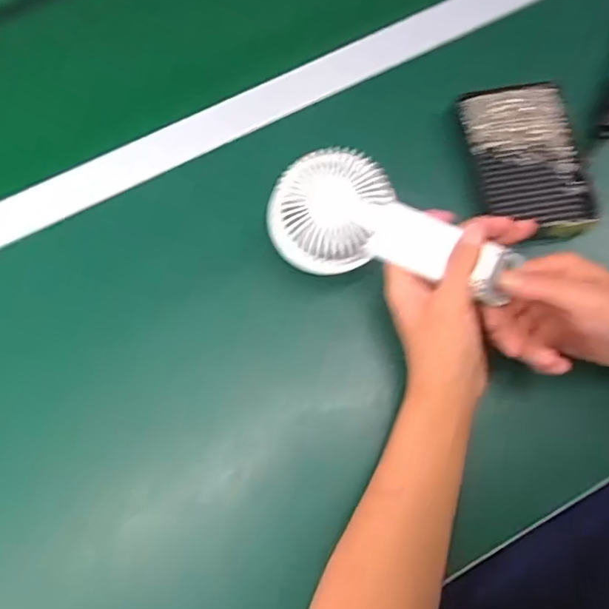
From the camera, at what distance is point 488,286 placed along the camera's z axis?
0.397 m

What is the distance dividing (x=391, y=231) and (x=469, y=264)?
0.058 meters

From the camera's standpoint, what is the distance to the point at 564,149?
1.622ft

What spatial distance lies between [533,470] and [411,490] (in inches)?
4.90

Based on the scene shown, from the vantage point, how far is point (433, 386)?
0.385 metres

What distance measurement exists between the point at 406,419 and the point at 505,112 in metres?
0.290

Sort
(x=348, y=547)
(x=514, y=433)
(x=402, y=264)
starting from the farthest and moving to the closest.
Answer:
(x=514, y=433), (x=402, y=264), (x=348, y=547)

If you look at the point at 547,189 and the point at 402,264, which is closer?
the point at 402,264

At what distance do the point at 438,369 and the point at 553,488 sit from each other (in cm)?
14.8

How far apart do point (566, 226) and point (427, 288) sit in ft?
0.508

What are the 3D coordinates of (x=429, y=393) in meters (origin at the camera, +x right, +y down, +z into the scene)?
(0.084, 0.060, 0.385)

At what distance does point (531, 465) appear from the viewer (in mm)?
445

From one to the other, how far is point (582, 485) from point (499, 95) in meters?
0.328

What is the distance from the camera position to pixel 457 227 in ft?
1.347

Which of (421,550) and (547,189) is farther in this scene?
(547,189)

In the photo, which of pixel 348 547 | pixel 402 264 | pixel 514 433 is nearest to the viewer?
pixel 348 547

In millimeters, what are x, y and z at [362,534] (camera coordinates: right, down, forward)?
(38, 149, 369)

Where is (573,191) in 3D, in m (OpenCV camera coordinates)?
(0.228, -0.096, 0.488)

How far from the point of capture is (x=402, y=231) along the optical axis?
1.335 feet

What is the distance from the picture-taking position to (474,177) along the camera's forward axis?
0.500m

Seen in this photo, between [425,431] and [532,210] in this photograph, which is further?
[532,210]

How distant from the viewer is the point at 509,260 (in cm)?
41.0

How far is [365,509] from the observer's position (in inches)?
14.75
